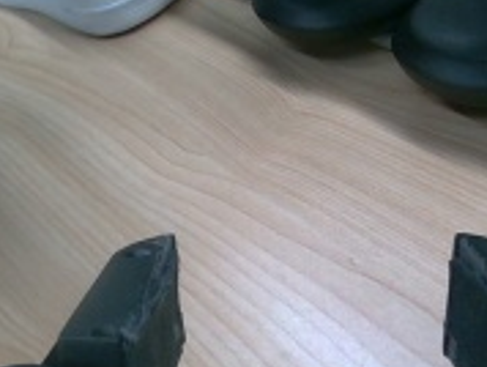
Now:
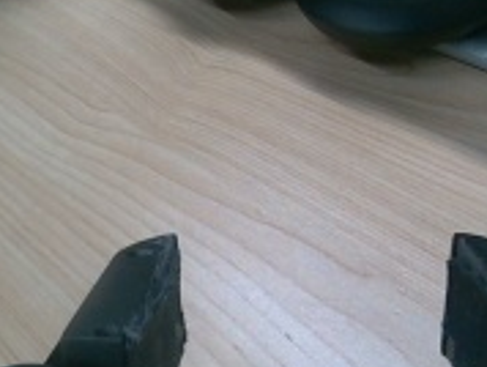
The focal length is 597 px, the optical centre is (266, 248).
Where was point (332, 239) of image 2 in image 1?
[429, 293]
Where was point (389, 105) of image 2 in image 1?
[486, 158]
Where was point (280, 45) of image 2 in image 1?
[371, 93]
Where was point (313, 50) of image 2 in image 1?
[405, 100]
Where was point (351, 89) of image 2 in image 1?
[445, 140]
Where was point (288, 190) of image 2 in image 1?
[382, 240]
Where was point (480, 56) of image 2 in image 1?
out of view
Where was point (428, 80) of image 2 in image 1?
out of view
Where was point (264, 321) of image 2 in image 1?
out of view
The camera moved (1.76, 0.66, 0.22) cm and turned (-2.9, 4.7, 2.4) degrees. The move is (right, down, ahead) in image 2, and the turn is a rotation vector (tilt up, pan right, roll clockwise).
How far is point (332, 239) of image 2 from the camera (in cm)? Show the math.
Match in image 1: (429, 293)
Lens distortion: small
Corrected for the turn = (429, 293) rotated by (2.9, -4.7, -2.4) degrees = (378, 256)
Shift in x = 378 - 332 = 46 px
Pixels from centre = 378 - 266 = 112 px
Depth = (focal length * move right - pixels from centre * move ahead) / shift = (597 * 1.76 - 112 * 0.22) / 46 = (1050.72 - 24.64) / 46 = 1026.08 / 46 = 22.3 cm
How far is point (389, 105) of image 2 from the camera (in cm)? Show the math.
Match in image 1: (486, 158)
Lens distortion: small
Corrected for the turn = (486, 158) rotated by (2.9, -4.7, -2.4) degrees = (429, 122)
Shift in x = 429 - 389 = 40 px
Pixels from centre = 429 - 266 = 163 px
Depth = (focal length * move right - pixels from centre * move ahead) / shift = (597 * 1.76 - 163 * 0.22) / 40 = (1050.72 - 35.86) / 40 = 1014.86 / 40 = 25.4 cm
